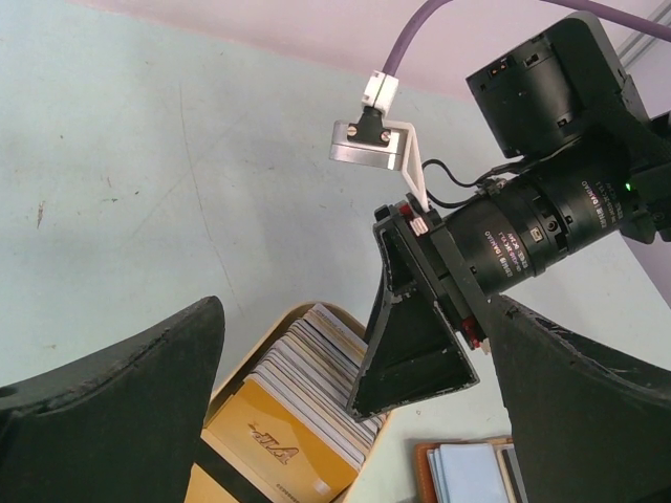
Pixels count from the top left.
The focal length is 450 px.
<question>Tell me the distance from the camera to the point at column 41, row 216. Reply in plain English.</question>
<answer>326 millimetres from the camera.</answer>
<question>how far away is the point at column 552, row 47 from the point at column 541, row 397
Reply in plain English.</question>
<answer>~186 millimetres</answer>
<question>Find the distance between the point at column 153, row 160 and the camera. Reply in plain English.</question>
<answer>About 394 millimetres from the camera.</answer>
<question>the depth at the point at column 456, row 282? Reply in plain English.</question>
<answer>Approximately 232 millimetres.</answer>
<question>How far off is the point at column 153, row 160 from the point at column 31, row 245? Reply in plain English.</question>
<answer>Looks like 121 millimetres.</answer>
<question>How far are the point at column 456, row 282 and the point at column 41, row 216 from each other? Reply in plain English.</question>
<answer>Best guess: 288 millimetres.</answer>
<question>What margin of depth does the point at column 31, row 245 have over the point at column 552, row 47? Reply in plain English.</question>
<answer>by 95 millimetres</answer>
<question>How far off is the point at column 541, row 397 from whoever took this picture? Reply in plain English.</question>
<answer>It's about 103 millimetres away.</answer>
